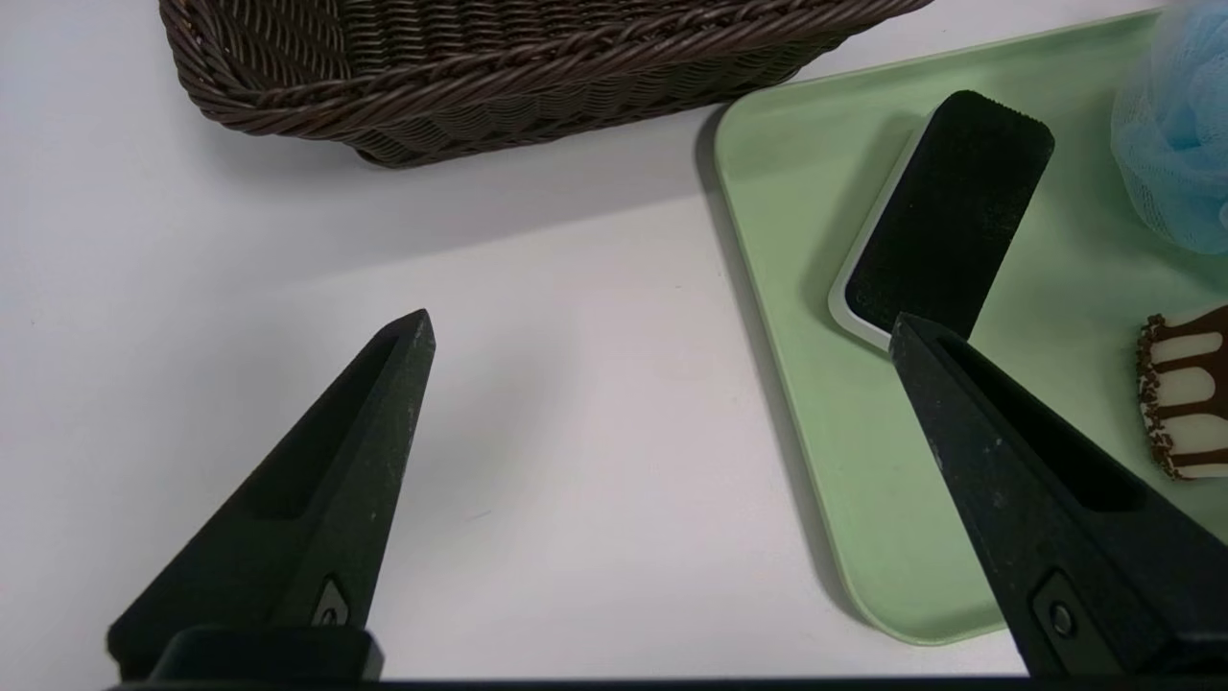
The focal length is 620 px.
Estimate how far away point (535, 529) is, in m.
0.276
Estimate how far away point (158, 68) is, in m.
0.337
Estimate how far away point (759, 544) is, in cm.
27.3
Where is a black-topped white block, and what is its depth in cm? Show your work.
Pixel: (946, 217)
Edge pixels: (882, 349), (995, 102)
Span in the image = √((995 - 882)² + (349 - 102)²) = 272 px
True span ≈ 13.1 cm
Depth = focal length × true span / span in the image = 620 × 13.1 / 272 = 29.9 cm
